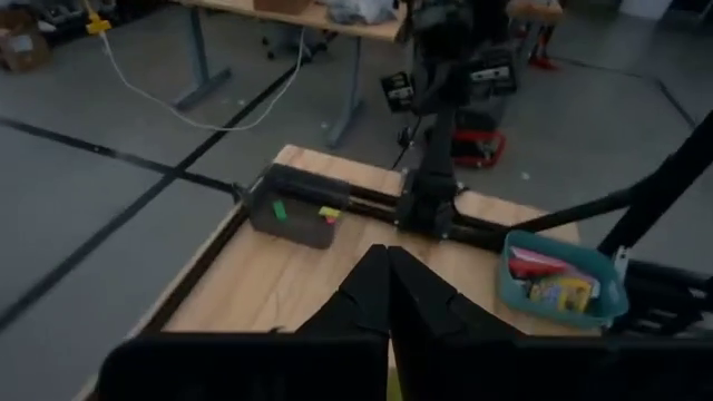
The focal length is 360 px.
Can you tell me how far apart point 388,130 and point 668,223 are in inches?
75.83

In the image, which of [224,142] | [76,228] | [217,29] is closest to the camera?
[76,228]

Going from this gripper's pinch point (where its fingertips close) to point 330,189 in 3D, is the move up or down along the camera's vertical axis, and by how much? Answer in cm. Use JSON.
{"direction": "up", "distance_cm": 5.0}

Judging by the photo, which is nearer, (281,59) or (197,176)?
(197,176)

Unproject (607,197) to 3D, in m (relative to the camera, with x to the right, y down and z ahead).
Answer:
(0.444, -0.011, 0.638)

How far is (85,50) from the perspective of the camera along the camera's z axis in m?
3.191

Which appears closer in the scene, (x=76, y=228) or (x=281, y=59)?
(x=76, y=228)

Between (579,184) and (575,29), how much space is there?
397.3 centimetres

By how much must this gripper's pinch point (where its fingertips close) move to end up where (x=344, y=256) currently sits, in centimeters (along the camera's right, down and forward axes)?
(-3.8, 8.8, 62.1)

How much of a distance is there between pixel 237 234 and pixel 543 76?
4.072m

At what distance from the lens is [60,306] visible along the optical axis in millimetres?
1424

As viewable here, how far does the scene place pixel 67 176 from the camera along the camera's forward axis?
1.994 metres

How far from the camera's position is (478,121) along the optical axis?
7.690 feet

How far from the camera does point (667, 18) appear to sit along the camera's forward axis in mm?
5273

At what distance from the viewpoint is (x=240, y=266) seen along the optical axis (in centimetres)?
68.5

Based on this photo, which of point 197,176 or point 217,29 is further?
point 217,29

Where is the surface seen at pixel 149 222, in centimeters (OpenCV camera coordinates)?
(-105.6, 9.3, 181.2)

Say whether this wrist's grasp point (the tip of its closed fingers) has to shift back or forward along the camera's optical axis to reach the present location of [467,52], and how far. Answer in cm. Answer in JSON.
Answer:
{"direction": "forward", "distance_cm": 34.6}

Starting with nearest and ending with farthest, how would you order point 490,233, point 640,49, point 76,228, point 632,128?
point 490,233, point 76,228, point 632,128, point 640,49

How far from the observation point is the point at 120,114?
2.512 meters

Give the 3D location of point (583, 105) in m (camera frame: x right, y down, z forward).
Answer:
(2.123, -0.932, 3.383)

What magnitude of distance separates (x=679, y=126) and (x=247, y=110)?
12.463ft

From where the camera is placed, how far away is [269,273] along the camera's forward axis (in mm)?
681

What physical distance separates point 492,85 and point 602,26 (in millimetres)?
6355

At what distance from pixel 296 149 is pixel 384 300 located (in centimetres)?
93.5

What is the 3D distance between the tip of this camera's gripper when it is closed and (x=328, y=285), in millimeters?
584

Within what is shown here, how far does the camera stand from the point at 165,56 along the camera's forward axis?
3.261m
